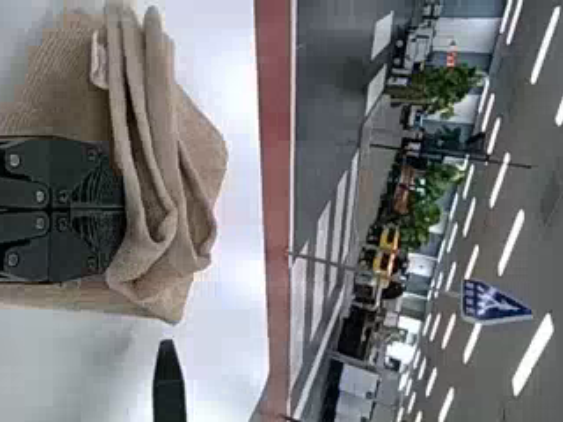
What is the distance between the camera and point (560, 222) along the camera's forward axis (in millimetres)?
4539

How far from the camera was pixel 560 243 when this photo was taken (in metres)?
4.425

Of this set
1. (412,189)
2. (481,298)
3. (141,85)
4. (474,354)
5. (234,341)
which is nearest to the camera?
(141,85)

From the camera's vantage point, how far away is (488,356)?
589.6cm

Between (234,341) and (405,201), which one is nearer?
(234,341)

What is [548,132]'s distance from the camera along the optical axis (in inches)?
224.59

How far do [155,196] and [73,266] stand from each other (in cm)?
8.2

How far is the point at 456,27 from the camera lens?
27.712 feet

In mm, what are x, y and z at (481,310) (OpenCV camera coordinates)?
(1280, 641, 2527)

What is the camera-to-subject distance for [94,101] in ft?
0.849

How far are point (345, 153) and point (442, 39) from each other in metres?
4.996

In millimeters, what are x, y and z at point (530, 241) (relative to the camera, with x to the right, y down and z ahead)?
(3413, 424, 5433)

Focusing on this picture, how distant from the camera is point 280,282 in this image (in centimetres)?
364.8

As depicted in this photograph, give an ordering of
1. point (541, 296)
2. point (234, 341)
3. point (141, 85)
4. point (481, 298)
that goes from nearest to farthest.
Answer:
point (141, 85), point (234, 341), point (481, 298), point (541, 296)

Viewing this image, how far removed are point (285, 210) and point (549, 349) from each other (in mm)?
3158

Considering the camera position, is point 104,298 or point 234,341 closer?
point 104,298

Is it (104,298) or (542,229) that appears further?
(542,229)

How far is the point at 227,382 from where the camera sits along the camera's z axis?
625 mm

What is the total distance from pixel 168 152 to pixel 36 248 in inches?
4.90

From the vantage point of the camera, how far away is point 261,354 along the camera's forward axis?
0.764 meters

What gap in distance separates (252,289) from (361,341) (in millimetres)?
8408

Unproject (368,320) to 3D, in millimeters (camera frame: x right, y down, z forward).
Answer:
(1922, 2452, 8627)

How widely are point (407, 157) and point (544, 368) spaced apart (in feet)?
17.940
